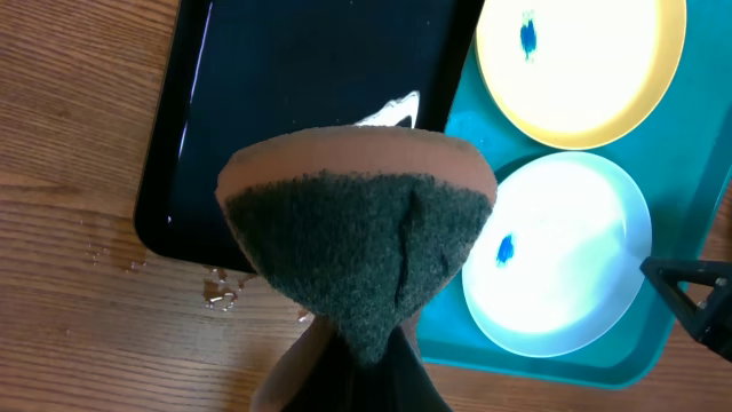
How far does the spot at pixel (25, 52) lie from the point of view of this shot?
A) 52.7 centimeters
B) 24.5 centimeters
B)
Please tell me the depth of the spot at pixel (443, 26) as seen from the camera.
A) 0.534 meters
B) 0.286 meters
B)
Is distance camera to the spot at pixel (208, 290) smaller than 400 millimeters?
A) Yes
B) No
A)
